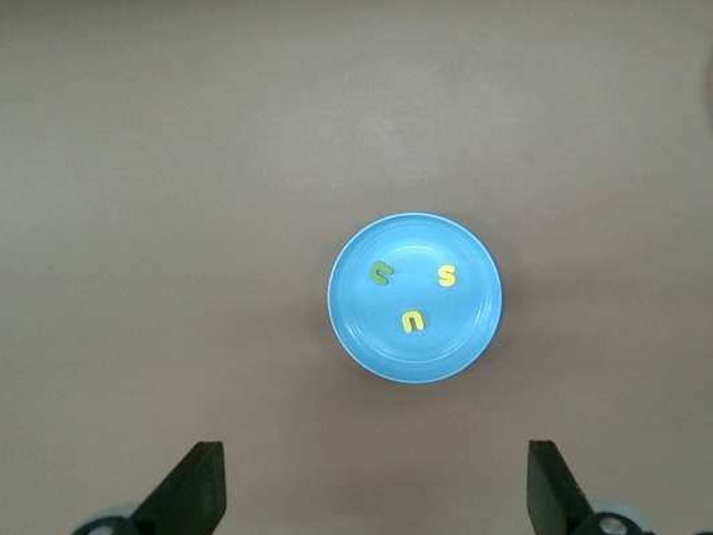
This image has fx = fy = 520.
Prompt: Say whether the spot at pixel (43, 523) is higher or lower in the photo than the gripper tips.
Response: lower

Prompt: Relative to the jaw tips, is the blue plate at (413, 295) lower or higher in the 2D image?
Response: higher

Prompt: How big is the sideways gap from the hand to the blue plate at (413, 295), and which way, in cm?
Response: right 1.3

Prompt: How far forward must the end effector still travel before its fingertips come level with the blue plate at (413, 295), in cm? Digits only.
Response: 43.7

